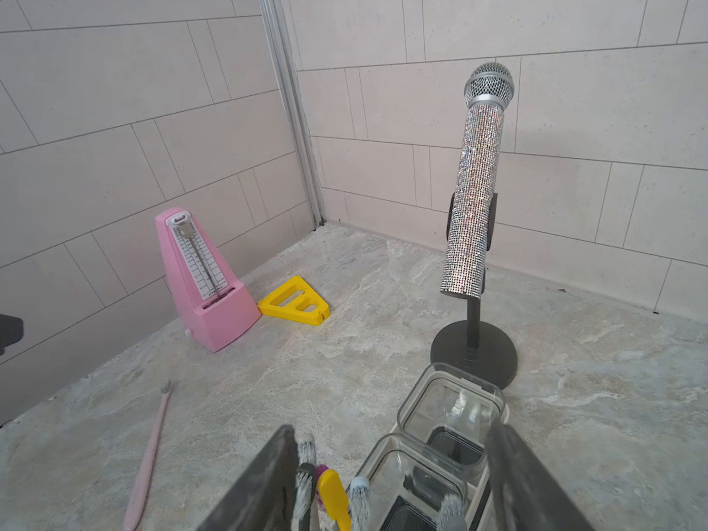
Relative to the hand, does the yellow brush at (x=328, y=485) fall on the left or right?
I'd say left.
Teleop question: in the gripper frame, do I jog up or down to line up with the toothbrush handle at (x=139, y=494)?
Move the gripper down.
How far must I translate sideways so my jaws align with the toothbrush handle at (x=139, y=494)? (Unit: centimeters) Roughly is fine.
28cm left, roughly.
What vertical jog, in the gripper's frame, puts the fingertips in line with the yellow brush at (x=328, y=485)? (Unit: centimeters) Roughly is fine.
Move 10cm down.
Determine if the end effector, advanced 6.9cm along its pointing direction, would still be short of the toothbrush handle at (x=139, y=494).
yes
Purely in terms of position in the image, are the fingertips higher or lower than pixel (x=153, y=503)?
In the image, the fingertips appear higher than pixel (x=153, y=503).
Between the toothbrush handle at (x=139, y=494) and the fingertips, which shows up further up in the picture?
In the picture, the fingertips appear further up.
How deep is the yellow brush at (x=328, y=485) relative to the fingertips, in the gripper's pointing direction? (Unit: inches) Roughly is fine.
2in ahead.
